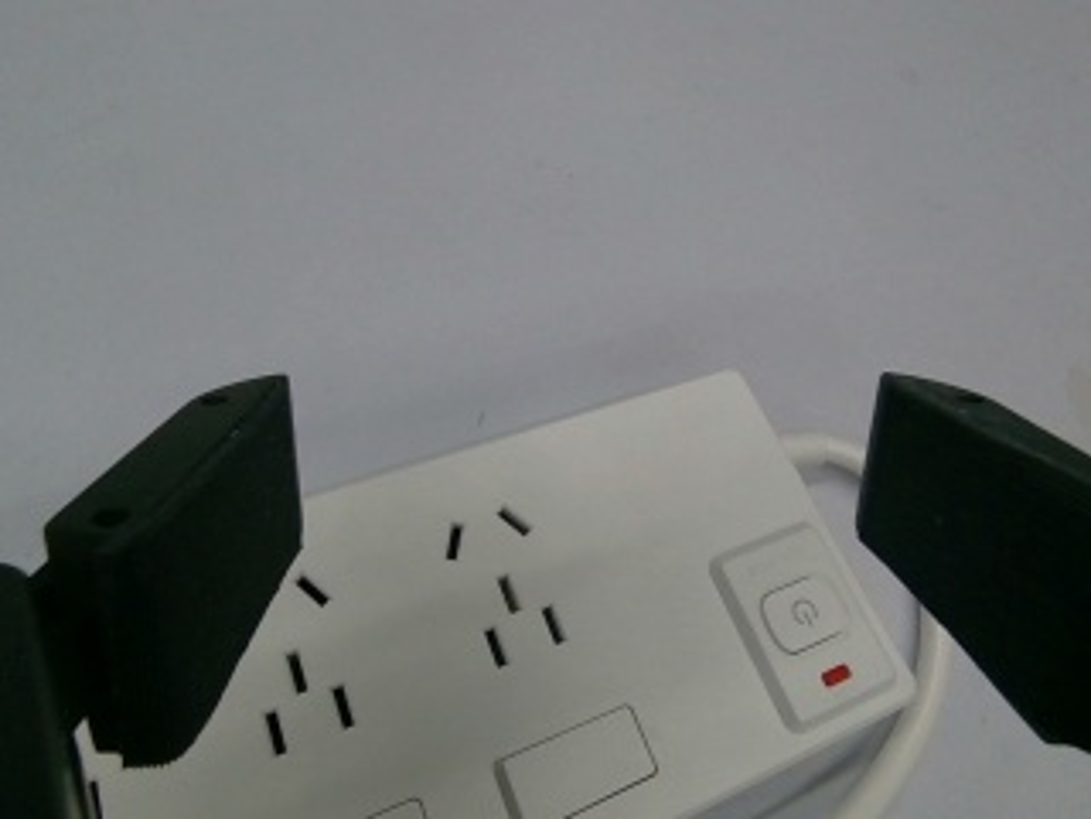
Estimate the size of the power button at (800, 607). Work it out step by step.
Actual size: about 1.3 cm
Opposite edges: (790, 586), (819, 644)
Apparent size = sqrt((819 - 790)^2 + (644 - 586)^2) = 65 px
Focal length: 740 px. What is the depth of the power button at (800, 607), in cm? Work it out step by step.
Depth = focal length * actual size / apparent size = 740 * 1.3 / 65 = 14.8 cm
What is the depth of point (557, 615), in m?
0.155
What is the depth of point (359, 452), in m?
0.193
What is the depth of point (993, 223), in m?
0.265
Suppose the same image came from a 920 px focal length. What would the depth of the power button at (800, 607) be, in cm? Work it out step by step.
Depth = focal length * actual size / apparent size = 920 * 1.3 / 65 = 18.4 cm
